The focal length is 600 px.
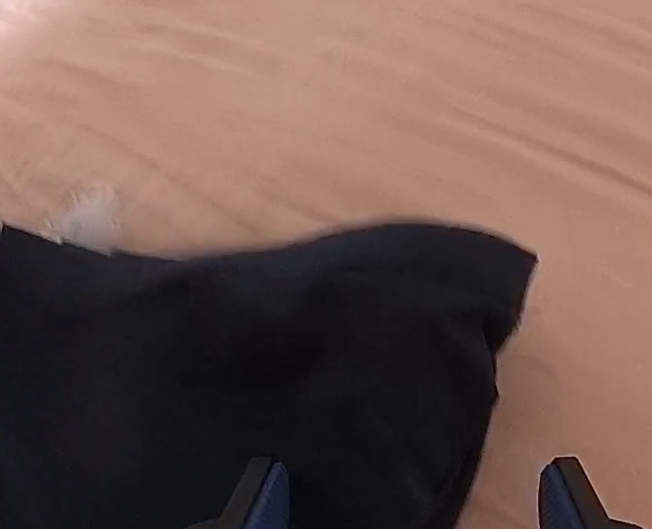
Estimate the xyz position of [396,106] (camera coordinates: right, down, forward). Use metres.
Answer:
(0.023, -0.054, 0.201)

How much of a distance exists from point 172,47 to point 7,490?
0.192 meters

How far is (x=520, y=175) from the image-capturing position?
17.6cm

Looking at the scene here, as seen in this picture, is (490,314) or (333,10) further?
(333,10)

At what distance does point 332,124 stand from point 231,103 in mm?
44

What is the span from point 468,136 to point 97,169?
14.0cm

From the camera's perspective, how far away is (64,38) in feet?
0.946

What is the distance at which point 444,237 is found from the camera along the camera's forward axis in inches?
5.63

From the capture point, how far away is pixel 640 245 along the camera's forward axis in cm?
15.4

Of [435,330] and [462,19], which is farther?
[462,19]

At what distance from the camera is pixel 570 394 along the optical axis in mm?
139

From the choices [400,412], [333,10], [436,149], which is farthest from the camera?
[333,10]

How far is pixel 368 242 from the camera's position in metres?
0.143

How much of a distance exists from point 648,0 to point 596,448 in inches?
7.38

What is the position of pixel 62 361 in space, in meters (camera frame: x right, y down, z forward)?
(-0.074, 0.025, 0.154)

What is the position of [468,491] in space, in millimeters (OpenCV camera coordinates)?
(32, 53, 130)

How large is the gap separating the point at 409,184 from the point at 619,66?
0.304 feet

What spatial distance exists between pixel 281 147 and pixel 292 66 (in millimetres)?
43

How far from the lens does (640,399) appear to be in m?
0.133

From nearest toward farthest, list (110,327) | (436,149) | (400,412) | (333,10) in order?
1. (400,412)
2. (110,327)
3. (436,149)
4. (333,10)

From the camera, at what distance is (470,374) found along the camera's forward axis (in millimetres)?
128

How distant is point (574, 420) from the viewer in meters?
0.135
